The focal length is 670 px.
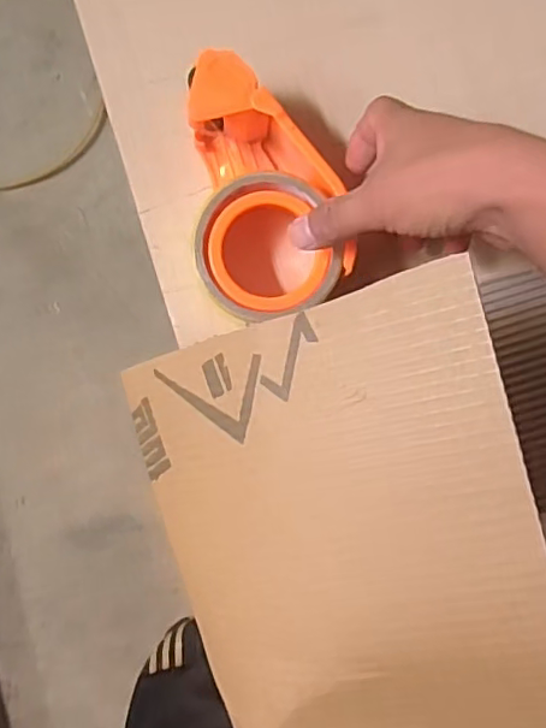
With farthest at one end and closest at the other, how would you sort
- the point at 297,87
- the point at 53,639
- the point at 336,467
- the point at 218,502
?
the point at 53,639 > the point at 297,87 > the point at 218,502 > the point at 336,467

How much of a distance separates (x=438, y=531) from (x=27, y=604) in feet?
3.37

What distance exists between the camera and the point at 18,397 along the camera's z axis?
1181mm

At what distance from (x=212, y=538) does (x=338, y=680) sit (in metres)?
0.10

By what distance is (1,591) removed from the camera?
1140 millimetres

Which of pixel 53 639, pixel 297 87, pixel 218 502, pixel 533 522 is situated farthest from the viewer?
pixel 53 639

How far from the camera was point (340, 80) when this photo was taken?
441 millimetres

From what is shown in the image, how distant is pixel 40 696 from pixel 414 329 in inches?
43.44

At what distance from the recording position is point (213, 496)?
0.36 meters

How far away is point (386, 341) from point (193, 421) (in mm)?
122

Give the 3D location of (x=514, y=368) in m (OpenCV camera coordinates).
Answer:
(0.158, 0.003, 0.441)

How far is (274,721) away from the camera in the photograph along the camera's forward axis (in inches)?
13.61

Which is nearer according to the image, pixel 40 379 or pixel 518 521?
pixel 518 521

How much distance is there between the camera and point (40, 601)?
1.15 meters

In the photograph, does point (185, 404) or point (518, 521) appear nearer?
point (518, 521)

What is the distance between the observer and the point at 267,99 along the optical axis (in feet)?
1.23

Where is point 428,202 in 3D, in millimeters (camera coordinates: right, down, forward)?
(72, -75, 305)

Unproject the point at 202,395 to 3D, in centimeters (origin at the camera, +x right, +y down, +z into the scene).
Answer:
(-3.8, 1.6, 36.2)

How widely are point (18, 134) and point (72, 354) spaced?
1.366 ft

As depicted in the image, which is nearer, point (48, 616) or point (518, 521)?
point (518, 521)

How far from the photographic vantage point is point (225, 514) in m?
0.36

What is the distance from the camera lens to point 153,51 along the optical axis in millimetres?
426
